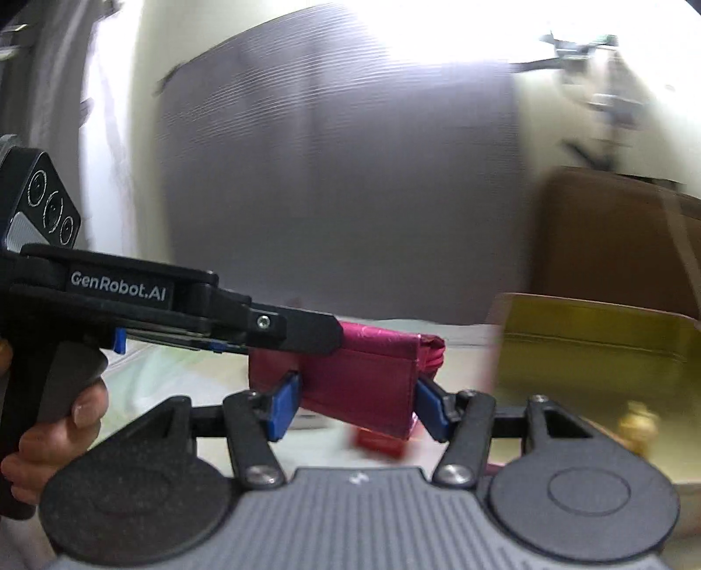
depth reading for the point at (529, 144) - 391 millimeters
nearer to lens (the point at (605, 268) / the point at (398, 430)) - the point at (398, 430)
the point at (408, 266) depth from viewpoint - 512 millimeters
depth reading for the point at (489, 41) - 351 millimeters
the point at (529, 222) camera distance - 427 millimeters
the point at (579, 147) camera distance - 364 millimeters
